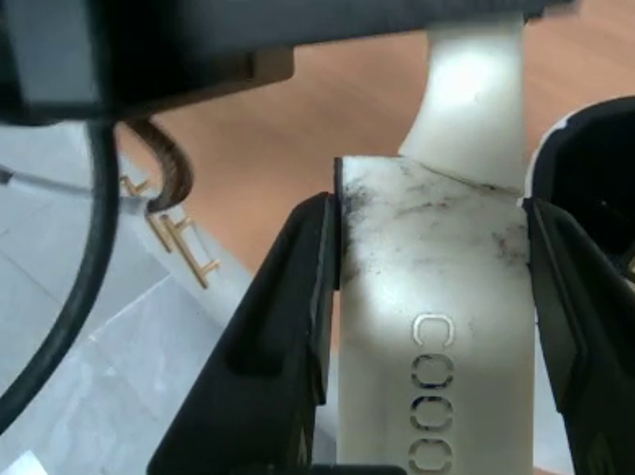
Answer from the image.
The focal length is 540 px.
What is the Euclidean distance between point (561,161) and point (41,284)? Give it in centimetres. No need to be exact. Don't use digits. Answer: one hundred thirteen centimetres
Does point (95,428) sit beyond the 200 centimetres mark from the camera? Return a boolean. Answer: false
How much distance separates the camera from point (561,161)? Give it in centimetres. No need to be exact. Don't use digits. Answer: twenty-five centimetres
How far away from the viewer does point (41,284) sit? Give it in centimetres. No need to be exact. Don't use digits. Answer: one hundred fifteen centimetres
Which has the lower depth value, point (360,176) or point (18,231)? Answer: point (360,176)
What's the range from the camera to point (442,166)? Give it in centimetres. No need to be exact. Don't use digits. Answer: thirteen centimetres
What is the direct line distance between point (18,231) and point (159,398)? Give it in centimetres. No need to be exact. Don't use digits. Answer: forty-seven centimetres
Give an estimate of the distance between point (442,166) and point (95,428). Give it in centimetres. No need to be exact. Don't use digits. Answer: one hundred thirty-two centimetres
